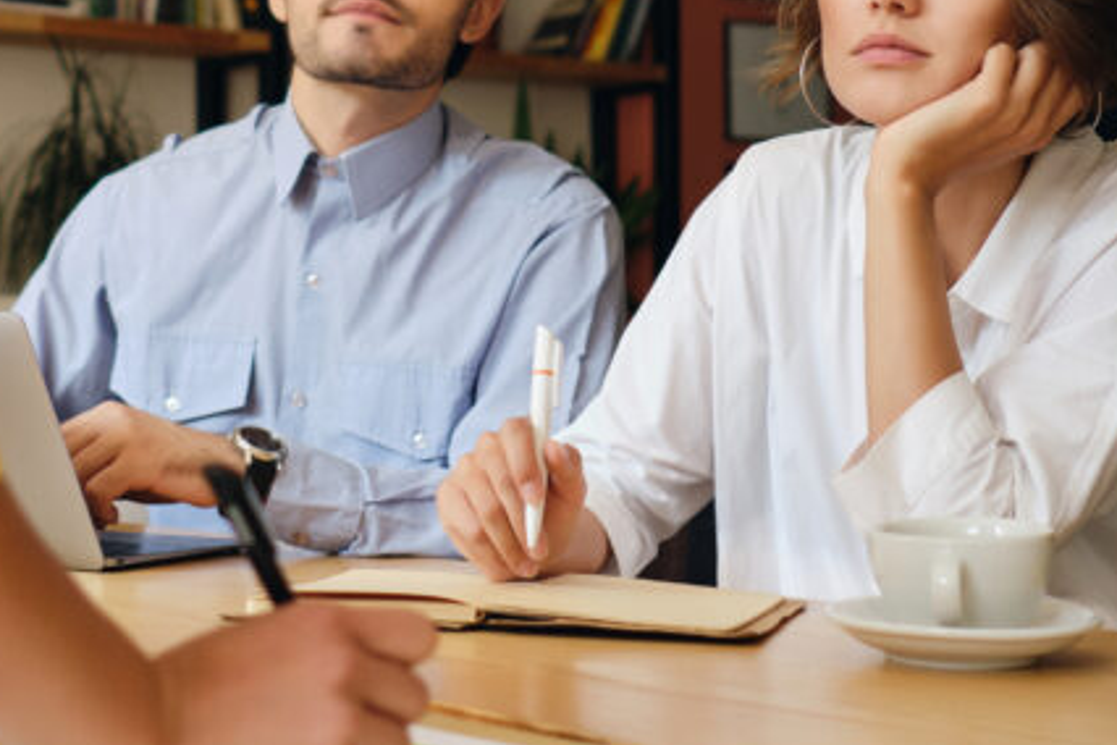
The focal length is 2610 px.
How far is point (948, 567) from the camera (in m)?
1.346
